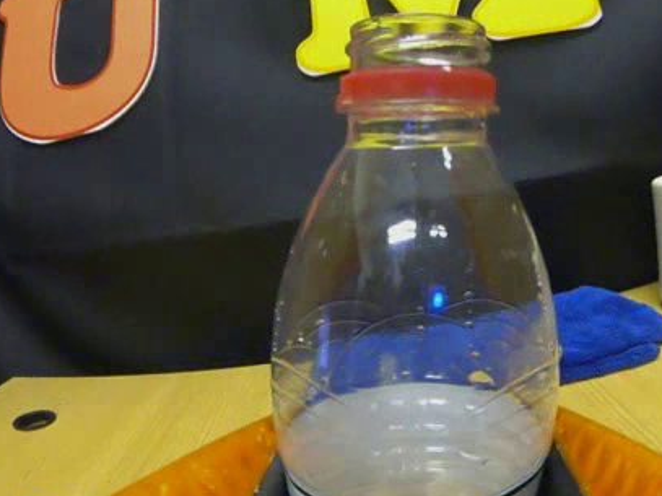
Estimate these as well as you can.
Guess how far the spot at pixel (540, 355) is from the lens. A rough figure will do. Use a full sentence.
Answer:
Relative to the camera, the spot at pixel (540, 355) sits at a depth of 97 millimetres.
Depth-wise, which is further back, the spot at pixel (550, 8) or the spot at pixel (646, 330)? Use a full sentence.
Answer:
As for the spot at pixel (550, 8) and the spot at pixel (646, 330), the farther away is the spot at pixel (550, 8).
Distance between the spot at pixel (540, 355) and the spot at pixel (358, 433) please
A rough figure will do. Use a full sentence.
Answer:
The actual distance between the spot at pixel (540, 355) and the spot at pixel (358, 433) is close to 41 millimetres.
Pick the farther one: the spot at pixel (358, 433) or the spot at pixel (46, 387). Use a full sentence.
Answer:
Comparing the spot at pixel (358, 433) with the spot at pixel (46, 387), the object at greater depth is the spot at pixel (46, 387).
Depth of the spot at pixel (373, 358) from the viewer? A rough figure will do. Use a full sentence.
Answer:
From the lens, the spot at pixel (373, 358) is about 93 millimetres away.
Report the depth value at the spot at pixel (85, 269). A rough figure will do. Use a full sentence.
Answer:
The depth of the spot at pixel (85, 269) is 562 millimetres.
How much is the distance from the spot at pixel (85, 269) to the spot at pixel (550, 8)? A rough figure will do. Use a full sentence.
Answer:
The real-world distance between the spot at pixel (85, 269) and the spot at pixel (550, 8) is approximately 614 millimetres.
